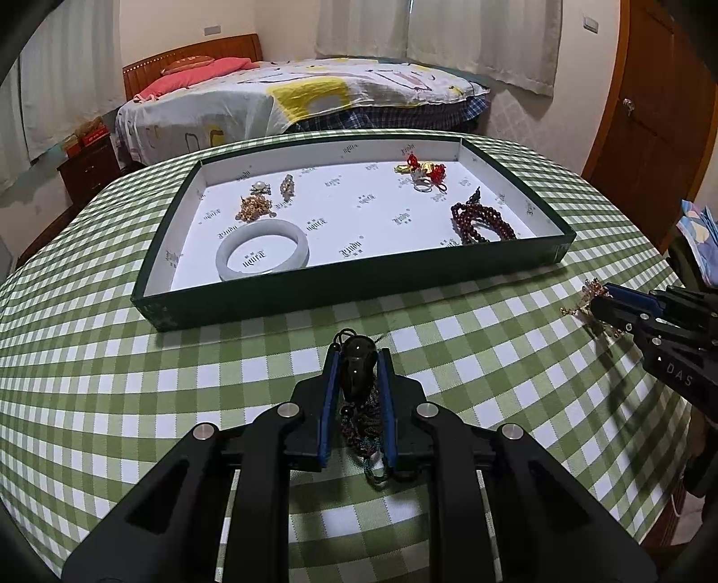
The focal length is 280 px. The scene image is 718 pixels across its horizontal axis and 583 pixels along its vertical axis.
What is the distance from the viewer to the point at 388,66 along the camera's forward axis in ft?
3.60

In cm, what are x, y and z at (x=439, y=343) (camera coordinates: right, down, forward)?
(4.6, 3.1, 15.2)

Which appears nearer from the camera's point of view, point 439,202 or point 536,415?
point 536,415

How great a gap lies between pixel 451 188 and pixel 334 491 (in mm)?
286

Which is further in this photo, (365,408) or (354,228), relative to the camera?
(354,228)

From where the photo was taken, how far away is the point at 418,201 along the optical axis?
0.819ft

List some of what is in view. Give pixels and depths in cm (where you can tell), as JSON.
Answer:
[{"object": "dark green tray", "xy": [359, 287], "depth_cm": 16.1}, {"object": "pale jade bangle", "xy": [263, 251]}, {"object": "dark nightstand", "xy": [90, 166]}, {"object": "ring", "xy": [424, 173]}, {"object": "dark pendant", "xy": [355, 366], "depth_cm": 11.4}, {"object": "wooden door", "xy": [651, 112]}]

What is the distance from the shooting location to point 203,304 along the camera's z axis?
0.450 ft

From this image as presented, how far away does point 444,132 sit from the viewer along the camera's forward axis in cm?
48.6

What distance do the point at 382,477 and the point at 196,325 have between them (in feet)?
0.45

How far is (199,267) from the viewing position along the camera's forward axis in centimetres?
18.5

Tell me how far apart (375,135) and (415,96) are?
2.212ft

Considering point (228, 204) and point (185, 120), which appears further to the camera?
point (185, 120)

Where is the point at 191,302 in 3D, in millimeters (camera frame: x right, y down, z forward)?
(-93, 8, 134)

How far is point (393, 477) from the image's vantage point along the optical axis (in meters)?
0.10

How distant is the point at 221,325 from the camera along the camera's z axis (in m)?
0.15

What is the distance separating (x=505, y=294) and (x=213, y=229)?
24.2 centimetres

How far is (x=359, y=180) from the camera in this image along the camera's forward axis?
273 millimetres
